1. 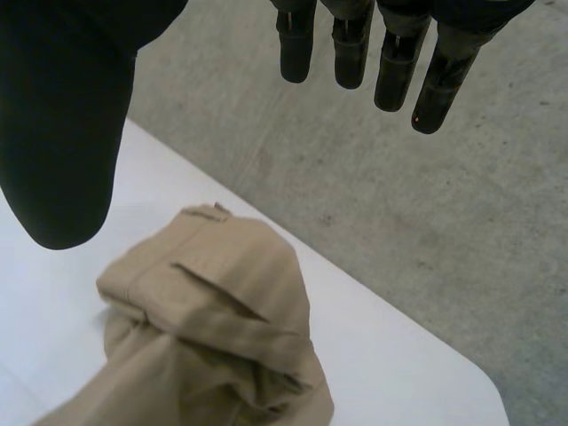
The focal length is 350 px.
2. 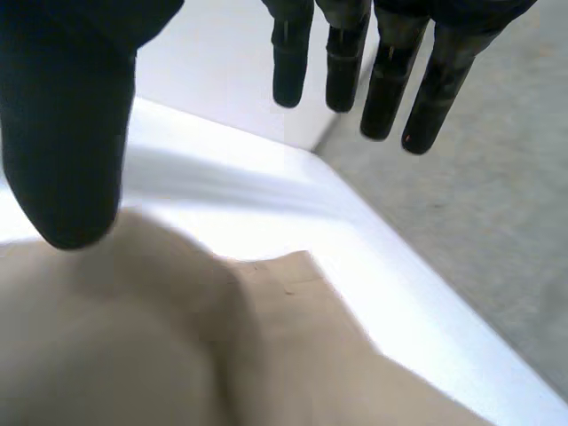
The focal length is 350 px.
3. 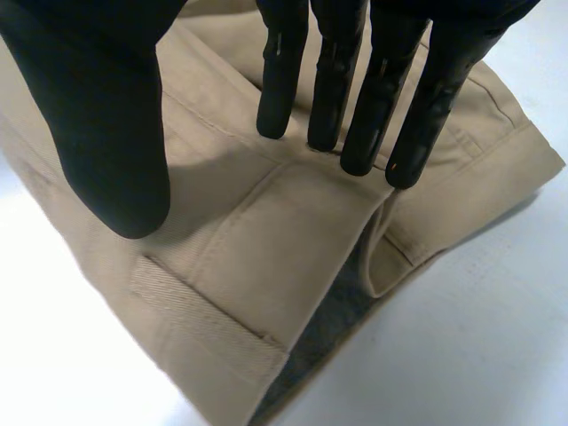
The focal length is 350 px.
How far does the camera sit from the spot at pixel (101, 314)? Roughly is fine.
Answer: Depth: 19 centimetres.
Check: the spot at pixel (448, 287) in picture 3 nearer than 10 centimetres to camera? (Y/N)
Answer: N
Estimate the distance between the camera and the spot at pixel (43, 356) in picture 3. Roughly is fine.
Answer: The depth is 17 centimetres.
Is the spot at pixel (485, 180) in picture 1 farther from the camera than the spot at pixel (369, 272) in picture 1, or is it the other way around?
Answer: The spot at pixel (369, 272) in picture 1 is farther.
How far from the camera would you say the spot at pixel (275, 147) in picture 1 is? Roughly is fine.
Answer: The spot at pixel (275, 147) in picture 1 sits about 74 centimetres away.
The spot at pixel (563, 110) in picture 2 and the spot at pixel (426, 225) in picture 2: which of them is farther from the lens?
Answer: The spot at pixel (426, 225) in picture 2 is further away.
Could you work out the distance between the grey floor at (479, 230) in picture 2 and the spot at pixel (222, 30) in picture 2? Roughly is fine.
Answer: ~59 centimetres
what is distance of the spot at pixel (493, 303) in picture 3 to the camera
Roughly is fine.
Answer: Roughly 20 centimetres from the viewpoint.
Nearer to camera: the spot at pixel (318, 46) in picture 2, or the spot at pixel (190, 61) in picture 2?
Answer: Should be the spot at pixel (190, 61) in picture 2.
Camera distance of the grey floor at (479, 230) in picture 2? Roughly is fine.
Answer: It's about 64 centimetres away.
